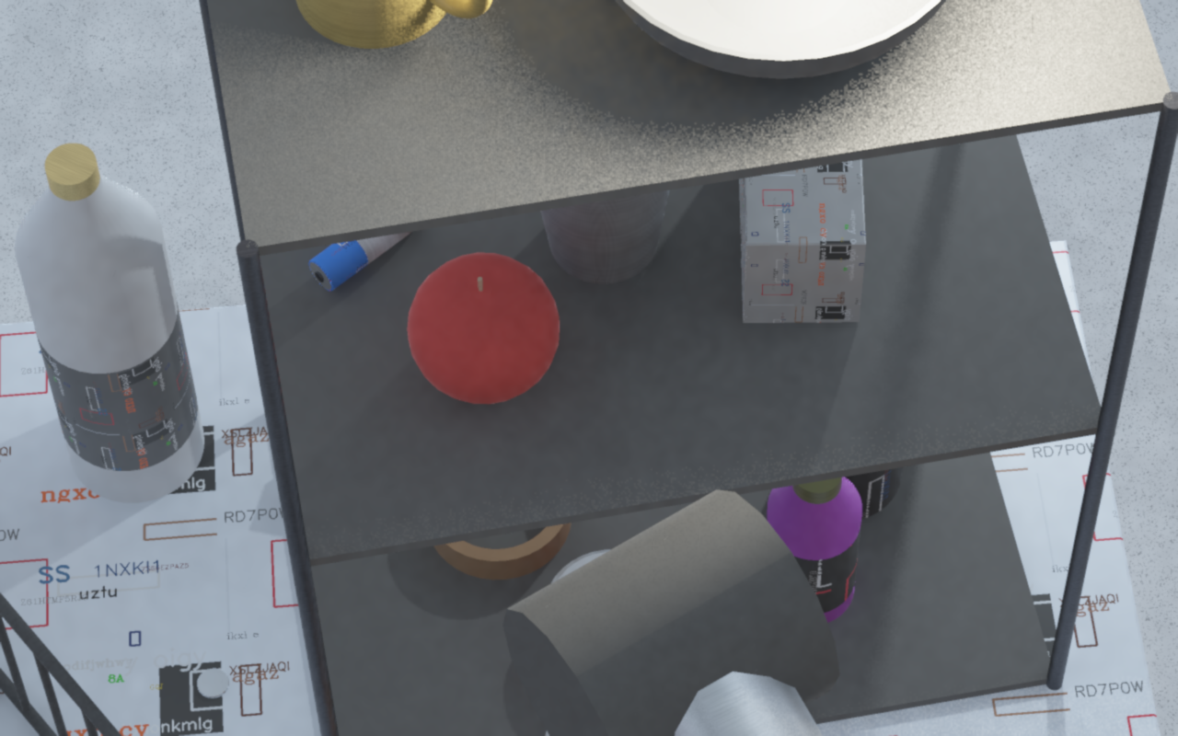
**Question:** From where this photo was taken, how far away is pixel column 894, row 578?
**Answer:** 7.3 feet

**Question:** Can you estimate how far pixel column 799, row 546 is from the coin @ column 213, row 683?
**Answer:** 1.2 feet

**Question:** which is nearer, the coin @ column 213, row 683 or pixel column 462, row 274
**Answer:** Pixel column 462, row 274

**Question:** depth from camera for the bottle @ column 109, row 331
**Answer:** 6.9 feet

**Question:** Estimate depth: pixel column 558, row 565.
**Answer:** 7.4 feet

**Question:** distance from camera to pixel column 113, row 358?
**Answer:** 7.0 feet

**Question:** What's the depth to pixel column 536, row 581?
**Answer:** 7.3 feet

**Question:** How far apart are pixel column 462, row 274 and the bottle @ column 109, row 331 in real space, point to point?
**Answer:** 1.0 feet

